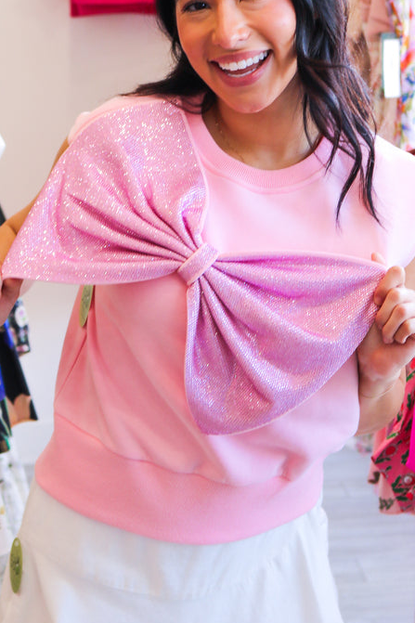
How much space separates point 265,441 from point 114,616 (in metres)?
0.26

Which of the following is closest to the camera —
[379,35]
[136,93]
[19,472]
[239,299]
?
[239,299]

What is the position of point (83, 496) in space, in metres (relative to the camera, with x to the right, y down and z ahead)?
(-0.14, 0.21, 1.09)

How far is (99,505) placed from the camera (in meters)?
1.09

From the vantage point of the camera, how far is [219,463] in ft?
3.44

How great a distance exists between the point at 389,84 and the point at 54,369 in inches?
64.6

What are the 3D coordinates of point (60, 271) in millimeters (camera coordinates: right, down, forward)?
(-155, -43, 993)

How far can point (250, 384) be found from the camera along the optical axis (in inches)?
40.2

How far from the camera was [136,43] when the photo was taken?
129 inches

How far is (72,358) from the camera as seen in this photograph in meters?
1.17

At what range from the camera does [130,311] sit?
3.48 ft

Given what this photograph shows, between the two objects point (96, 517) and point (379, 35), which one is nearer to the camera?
point (96, 517)

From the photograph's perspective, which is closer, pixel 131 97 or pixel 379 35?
pixel 131 97

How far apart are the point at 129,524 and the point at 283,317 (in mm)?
293

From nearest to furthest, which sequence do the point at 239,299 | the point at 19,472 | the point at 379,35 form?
the point at 239,299, the point at 19,472, the point at 379,35

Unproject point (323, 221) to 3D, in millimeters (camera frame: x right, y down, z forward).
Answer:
(136, -106, 1088)

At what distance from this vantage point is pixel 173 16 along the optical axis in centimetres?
117

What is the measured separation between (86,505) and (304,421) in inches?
10.5

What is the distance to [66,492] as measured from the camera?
1108mm

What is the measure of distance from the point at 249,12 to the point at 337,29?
142mm

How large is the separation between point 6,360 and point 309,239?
1.12 meters

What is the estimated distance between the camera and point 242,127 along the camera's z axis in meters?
1.13
